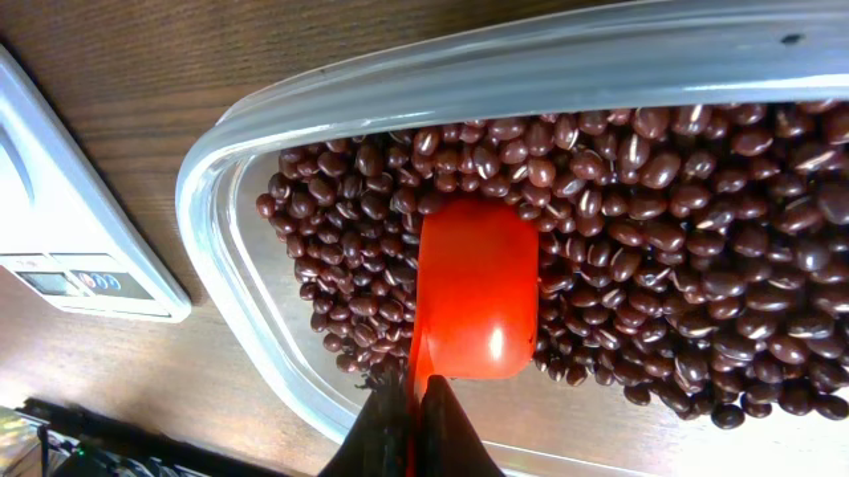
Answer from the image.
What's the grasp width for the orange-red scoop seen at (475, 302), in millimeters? About 29 millimeters across.
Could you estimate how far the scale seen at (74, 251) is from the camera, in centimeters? Roughly 25.1 centimeters.
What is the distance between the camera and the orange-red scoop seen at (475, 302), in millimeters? The depth is 100 millimeters.
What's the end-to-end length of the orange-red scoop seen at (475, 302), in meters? My estimate is 0.044 meters.
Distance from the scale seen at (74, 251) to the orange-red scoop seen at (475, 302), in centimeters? I get 26.4 centimeters.
